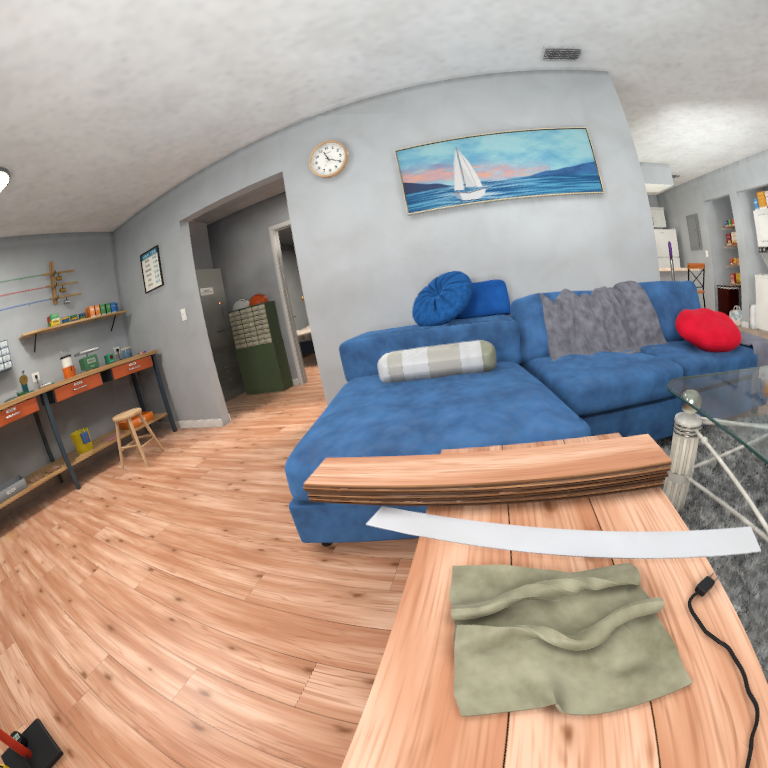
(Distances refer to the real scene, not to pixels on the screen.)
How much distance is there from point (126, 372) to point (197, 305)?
0.963 m

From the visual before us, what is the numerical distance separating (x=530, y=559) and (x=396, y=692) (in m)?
0.321

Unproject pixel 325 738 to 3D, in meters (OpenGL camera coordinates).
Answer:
(-0.138, -0.836, -0.494)

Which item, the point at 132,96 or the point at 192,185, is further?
the point at 192,185

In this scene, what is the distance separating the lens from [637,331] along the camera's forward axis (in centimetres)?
165.2

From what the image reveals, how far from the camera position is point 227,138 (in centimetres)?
202.4

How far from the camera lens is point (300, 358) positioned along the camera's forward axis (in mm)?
4268

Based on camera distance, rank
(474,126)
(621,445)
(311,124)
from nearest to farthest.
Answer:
(621,445) → (474,126) → (311,124)

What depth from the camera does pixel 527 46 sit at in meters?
1.277

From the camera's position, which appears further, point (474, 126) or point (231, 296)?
point (231, 296)

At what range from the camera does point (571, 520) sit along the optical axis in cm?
57.5

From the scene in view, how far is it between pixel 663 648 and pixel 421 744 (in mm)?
333

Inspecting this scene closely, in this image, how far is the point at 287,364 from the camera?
13.908 ft

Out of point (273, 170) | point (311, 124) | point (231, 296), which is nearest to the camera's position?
point (311, 124)

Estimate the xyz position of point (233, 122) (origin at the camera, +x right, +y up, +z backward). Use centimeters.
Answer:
(-109.2, 189.7, -182.4)

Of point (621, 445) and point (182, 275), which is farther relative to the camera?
point (182, 275)

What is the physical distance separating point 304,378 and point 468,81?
12.150 ft

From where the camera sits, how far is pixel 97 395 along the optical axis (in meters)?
2.756

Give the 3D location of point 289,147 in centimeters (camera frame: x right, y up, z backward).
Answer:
(-73.5, 183.9, -217.1)

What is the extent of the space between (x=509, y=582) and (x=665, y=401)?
4.645 feet

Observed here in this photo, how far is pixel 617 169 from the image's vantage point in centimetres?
163.9

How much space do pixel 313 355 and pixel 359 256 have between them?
4.659 m

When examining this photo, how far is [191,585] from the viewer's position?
3.478 ft
